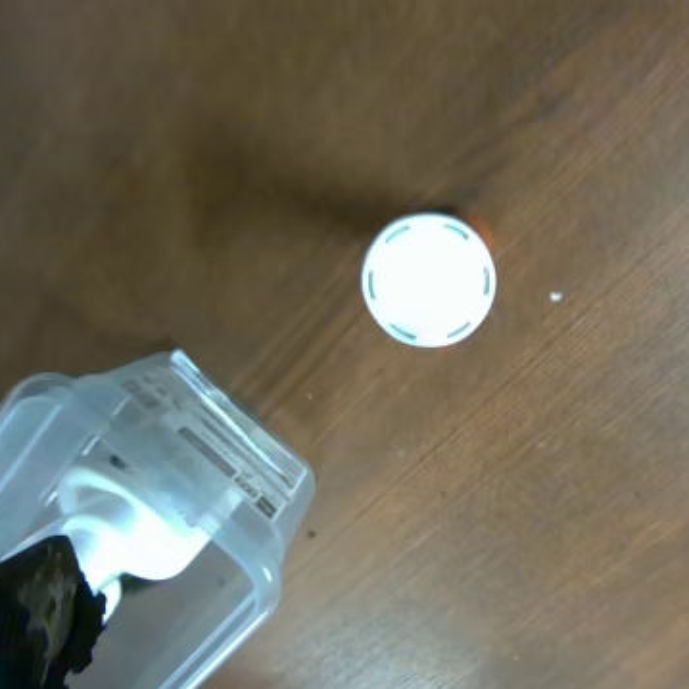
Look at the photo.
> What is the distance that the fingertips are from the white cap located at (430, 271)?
201 mm
